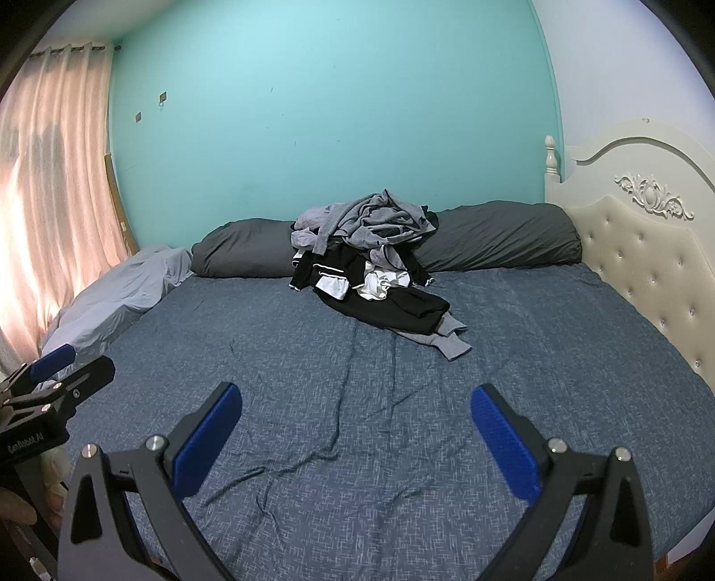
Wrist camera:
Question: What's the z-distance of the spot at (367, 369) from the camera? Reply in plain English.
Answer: About 63 centimetres from the camera.

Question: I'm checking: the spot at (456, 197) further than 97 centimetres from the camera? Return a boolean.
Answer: True

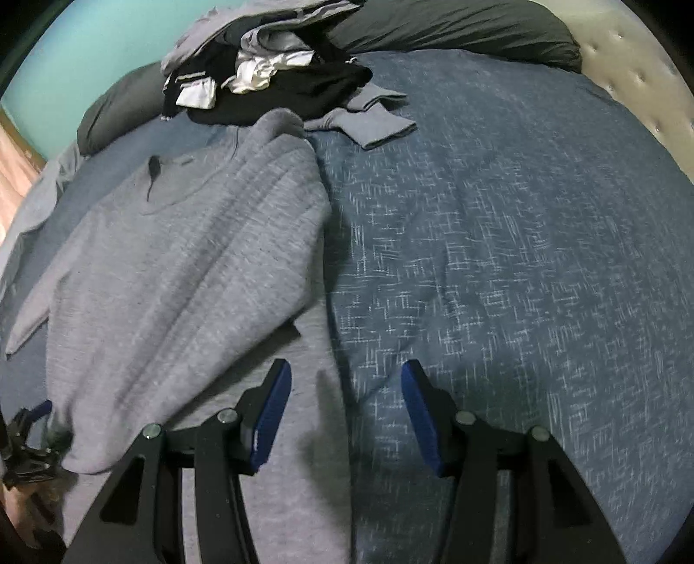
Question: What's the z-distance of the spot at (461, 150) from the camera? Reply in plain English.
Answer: About 23 centimetres from the camera.

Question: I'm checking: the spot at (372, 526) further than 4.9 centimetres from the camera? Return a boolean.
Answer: True

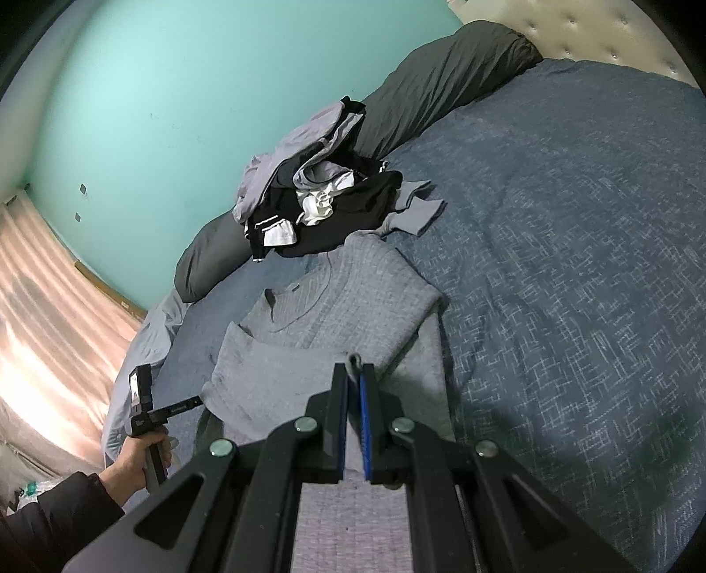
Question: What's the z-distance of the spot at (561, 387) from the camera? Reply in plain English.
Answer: About 15 centimetres from the camera.

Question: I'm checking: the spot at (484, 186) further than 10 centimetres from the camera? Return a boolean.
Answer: True

